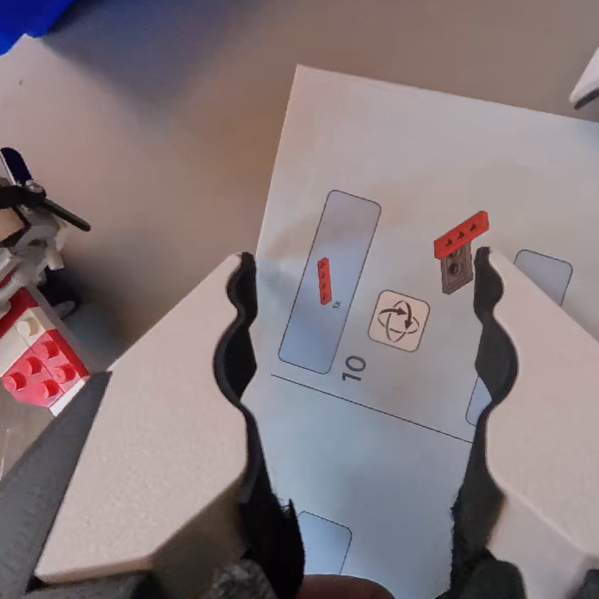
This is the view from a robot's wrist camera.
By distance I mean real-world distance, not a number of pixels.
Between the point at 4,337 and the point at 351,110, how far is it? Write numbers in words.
one hundred twenty-one millimetres
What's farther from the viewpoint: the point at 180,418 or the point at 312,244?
the point at 312,244
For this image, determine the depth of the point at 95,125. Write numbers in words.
one hundred seventy-three millimetres
